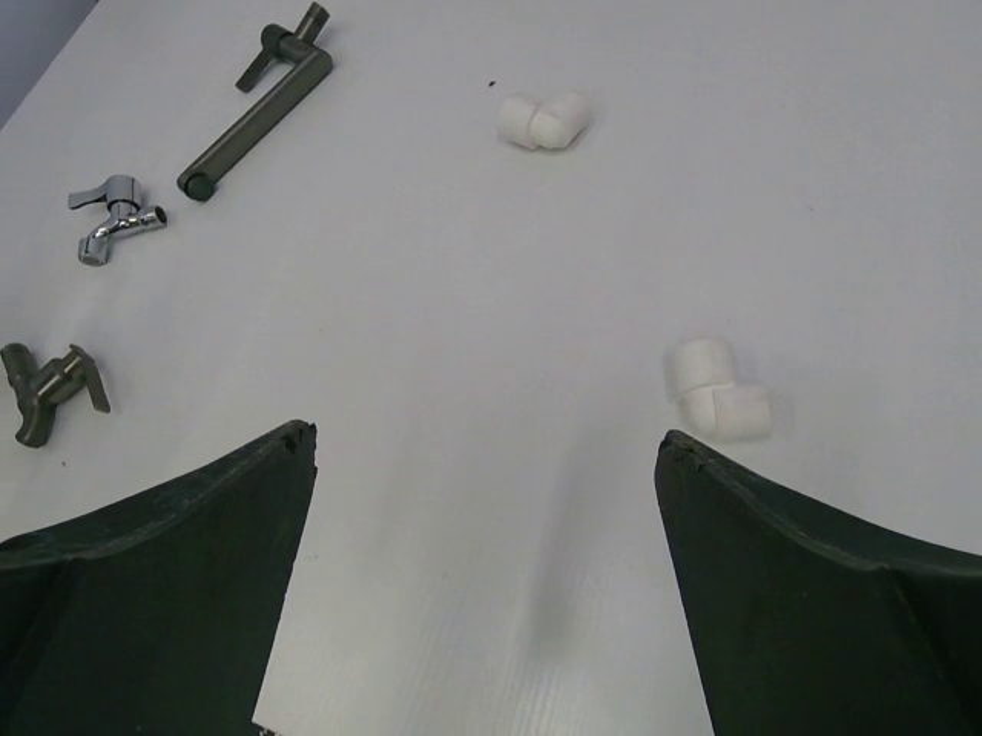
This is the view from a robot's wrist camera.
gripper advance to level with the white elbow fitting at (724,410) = 12 centimetres
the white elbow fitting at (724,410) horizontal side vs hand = Right
